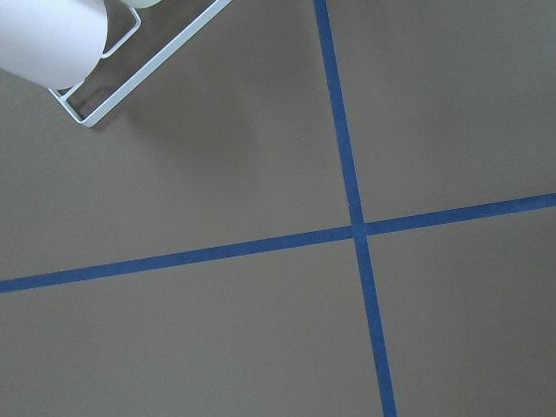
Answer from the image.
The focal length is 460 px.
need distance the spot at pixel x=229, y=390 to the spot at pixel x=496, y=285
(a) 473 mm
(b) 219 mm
(b)

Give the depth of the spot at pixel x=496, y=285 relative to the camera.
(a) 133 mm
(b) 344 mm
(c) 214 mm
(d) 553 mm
(b)

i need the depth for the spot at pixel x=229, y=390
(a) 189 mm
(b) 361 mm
(b)

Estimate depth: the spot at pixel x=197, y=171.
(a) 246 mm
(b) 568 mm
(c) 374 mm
(c)

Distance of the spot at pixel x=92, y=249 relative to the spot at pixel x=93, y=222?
22 mm

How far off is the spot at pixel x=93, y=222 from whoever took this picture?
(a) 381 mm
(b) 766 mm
(a)

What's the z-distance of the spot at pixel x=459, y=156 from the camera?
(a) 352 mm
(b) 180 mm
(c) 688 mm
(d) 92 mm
(a)

